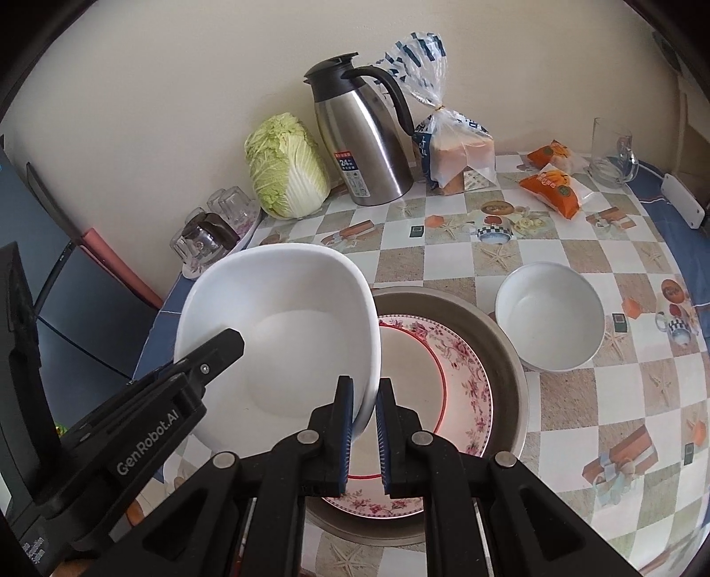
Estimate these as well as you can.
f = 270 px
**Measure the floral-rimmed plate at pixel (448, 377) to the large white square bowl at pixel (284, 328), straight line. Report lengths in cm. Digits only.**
14.3

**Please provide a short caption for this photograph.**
Gripper handling tableware on a table

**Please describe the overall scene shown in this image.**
A black gripper reaches over a table covered with a patterned, checked cloth and holds a large white bowl above a metal basin containing a floral-rimmed plate. A smaller white bowl stands to the right. Along the back are a cabbage, a metal jug with a black handle, a tied plastic bag, orange packets and some clear glassware.

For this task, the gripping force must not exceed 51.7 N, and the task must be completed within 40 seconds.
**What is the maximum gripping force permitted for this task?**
The maximum permitted gripping force is 51.7 N.

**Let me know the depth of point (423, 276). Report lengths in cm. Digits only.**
33.8

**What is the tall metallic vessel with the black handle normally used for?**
Holding and pouring hot drinks

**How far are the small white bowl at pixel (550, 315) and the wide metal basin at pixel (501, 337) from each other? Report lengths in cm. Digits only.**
8.3

